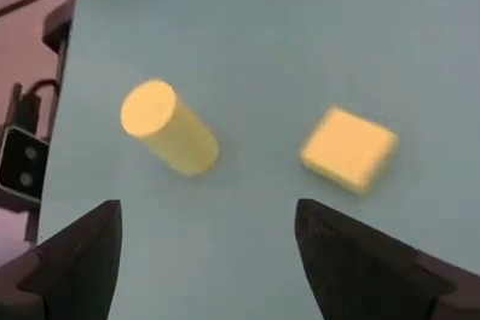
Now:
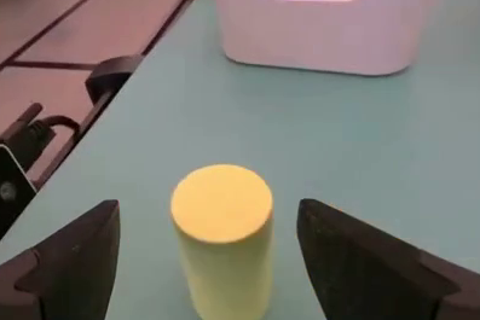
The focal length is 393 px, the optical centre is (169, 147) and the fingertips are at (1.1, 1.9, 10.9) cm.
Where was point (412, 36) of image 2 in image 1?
out of view
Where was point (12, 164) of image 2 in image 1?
[24, 135]
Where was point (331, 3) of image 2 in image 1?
out of view
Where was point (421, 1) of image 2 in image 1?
out of view
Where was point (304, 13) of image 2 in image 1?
out of view
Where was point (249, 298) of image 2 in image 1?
[201, 149]
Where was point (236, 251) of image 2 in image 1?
[171, 130]
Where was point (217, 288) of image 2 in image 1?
[177, 152]
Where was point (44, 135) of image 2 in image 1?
[33, 102]
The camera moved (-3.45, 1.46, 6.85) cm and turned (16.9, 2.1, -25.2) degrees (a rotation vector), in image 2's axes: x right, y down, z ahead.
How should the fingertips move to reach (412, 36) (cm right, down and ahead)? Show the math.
Match in image 1: out of view, so can't triangulate
Depth ≈ 22.7 cm
Right of the camera ≈ 14.2 cm
Down from the camera ≈ -6.5 cm
From the fingertips = (right, down, depth) - fingertips = (14.2, -6.5, 22.7) - (1.1, 1.9, 10.9) = (13.1, -8.4, 11.8) cm
Between the fingers? no
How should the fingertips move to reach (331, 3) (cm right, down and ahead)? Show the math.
Match in image 1: out of view, so can't triangulate
Depth ≈ 21.9 cm
Right of the camera ≈ 9.1 cm
Down from the camera ≈ -8.2 cm
From the fingertips = (right, down, depth) - fingertips = (9.1, -8.2, 21.9) - (1.1, 1.9, 10.9) = (8.0, -10.1, 11.0) cm
Between the fingers? no
